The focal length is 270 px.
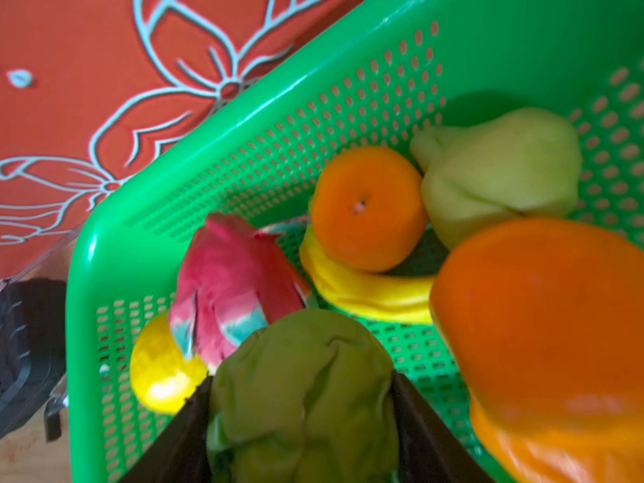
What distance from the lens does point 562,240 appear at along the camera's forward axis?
3.96 inches

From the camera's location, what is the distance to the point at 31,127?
258mm

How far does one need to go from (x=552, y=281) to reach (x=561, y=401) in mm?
34

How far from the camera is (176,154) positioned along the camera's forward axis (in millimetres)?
167

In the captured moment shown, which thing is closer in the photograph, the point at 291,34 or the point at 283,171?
the point at 283,171

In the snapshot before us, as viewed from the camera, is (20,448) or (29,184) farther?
(20,448)

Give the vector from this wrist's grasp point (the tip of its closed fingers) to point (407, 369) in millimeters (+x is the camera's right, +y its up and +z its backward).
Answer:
(63, -33, -95)

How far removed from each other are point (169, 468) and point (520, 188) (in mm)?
149

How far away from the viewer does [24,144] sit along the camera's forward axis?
0.894ft

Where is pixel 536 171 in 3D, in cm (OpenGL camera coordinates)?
(8.9, 2.7, -11.7)

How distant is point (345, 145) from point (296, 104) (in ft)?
0.153

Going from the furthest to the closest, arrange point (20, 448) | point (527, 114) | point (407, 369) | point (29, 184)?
1. point (20, 448)
2. point (29, 184)
3. point (407, 369)
4. point (527, 114)

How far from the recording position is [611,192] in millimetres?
128

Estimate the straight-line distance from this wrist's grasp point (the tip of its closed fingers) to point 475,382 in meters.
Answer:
0.060

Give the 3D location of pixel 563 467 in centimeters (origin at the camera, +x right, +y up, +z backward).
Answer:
(7.4, -6.5, -8.9)

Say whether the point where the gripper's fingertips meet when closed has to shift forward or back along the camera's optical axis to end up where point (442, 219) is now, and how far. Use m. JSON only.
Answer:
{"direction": "forward", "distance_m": 0.044}

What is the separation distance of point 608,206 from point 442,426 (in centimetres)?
13.0

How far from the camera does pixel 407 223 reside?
0.157 m

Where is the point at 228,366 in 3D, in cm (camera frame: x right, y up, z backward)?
(-2.9, -3.6, -8.2)

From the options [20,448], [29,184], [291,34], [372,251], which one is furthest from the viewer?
[20,448]

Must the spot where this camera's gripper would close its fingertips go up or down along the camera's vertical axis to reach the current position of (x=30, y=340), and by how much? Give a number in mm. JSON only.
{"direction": "down", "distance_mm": 68}

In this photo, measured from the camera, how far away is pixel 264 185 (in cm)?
20.2

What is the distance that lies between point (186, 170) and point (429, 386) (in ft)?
0.683

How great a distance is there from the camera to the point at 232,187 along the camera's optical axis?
7.81 inches

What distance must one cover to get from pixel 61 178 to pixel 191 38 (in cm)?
26.1

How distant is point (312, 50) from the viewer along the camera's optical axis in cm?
13.0

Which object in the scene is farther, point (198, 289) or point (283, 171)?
point (283, 171)
